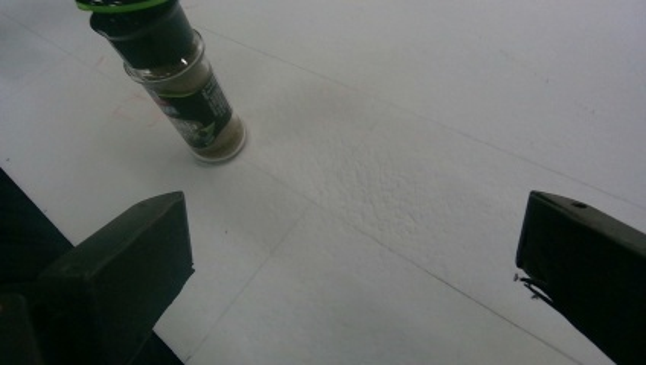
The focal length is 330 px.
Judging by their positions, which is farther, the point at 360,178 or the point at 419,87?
the point at 419,87

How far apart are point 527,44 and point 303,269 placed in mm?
234

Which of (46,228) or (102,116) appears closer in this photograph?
(46,228)

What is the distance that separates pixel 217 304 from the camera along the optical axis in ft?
0.591

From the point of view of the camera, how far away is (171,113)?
184 mm

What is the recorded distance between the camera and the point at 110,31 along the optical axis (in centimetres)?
13.9

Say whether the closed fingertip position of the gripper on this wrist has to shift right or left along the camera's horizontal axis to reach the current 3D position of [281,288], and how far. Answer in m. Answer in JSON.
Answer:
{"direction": "left", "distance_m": 0.031}

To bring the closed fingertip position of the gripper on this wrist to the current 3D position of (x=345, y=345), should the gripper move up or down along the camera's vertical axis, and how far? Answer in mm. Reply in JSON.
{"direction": "down", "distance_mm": 72}

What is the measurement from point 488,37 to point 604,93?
0.289 ft

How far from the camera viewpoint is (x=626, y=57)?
22.9cm

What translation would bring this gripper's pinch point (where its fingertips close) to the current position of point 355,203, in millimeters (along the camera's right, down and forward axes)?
(12, 4, 87)

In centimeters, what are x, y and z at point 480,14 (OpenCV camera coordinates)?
(13.1, -14.0, 27.1)

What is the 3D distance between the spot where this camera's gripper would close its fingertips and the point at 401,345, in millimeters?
89

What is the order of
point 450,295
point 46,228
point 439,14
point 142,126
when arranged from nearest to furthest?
point 450,295 → point 46,228 → point 142,126 → point 439,14

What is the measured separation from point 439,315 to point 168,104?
0.584 feet

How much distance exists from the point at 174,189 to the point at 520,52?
26.8 cm

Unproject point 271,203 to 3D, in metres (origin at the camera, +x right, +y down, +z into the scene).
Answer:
(-0.031, 0.012, 0.208)

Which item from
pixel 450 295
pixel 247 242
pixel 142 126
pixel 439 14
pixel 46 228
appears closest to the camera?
pixel 450 295

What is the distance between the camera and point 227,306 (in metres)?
0.179

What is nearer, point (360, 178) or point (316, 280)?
point (316, 280)

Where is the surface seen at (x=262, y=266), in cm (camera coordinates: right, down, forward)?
(-3.3, 4.7, 18.7)

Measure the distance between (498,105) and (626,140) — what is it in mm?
74

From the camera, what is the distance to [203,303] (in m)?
0.182

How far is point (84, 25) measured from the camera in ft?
1.136

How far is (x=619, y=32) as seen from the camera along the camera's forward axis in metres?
0.241

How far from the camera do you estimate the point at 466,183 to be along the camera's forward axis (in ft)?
0.646

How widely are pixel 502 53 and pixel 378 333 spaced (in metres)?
0.219
